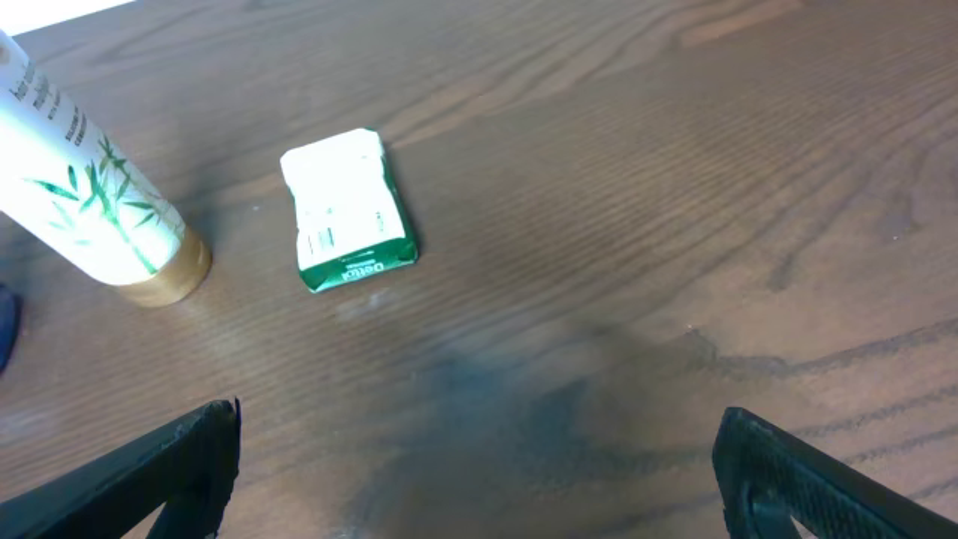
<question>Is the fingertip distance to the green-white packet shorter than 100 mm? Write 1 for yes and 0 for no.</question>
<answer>0</answer>
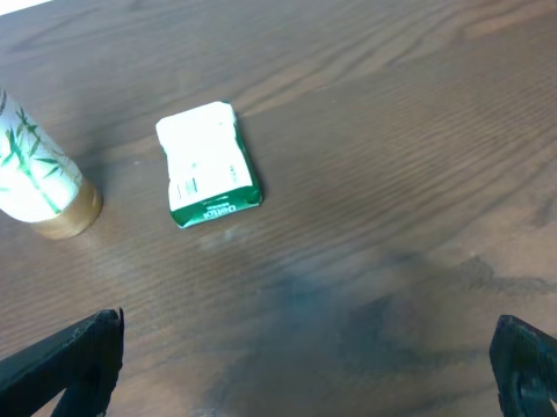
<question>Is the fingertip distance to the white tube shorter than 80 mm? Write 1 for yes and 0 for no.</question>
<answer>0</answer>
